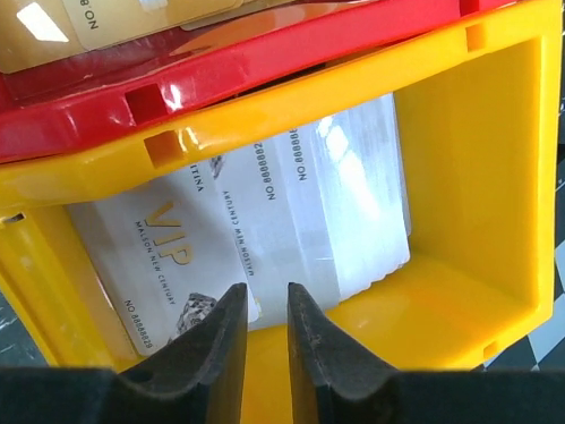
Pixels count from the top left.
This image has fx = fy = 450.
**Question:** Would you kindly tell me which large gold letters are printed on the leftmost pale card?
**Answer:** VIP

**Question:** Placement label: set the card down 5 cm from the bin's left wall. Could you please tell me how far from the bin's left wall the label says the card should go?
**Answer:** 5 cm

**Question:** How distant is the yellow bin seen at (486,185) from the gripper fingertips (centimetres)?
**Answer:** about 9.0 cm

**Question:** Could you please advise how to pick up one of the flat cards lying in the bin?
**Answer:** Grip it gently by its edges

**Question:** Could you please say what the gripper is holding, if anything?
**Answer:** Nothing visible between its fingers

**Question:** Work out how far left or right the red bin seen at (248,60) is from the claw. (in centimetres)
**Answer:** left 0.4 cm

